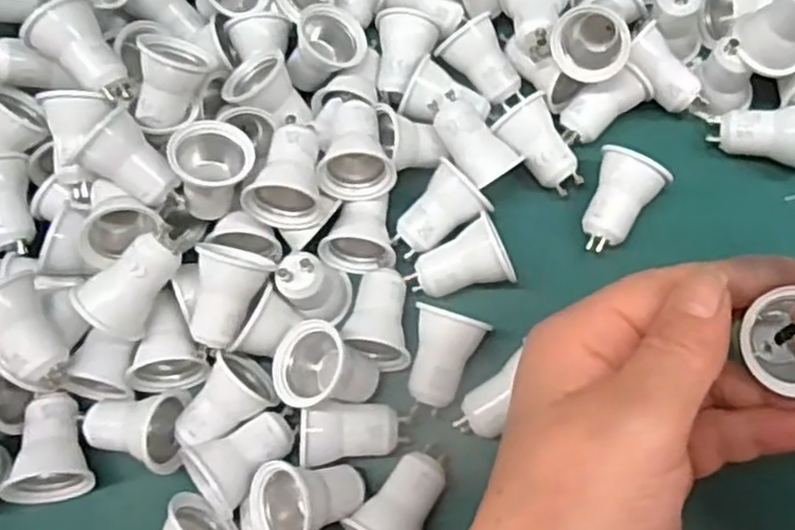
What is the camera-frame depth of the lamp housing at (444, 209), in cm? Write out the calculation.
Opposite edges: (395, 240), (478, 188)
Real size across the line of sight ~ 4.5 cm
Apparent size = sqrt((478 - 395)**2 + (240 - 188)**2) = 98 px
Focal length ~ 740 px
Distance = focal length * real size / apparent size = 740 * 4.5 / 98 = 34.0 cm
